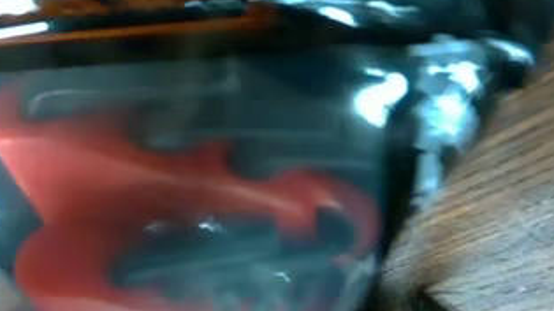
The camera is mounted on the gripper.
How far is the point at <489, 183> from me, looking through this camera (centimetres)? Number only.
7.3
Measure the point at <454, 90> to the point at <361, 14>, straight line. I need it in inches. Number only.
0.5
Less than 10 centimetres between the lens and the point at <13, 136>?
yes
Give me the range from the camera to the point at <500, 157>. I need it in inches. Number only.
2.7
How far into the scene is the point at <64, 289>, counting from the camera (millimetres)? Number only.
67
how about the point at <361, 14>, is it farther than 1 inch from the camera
yes
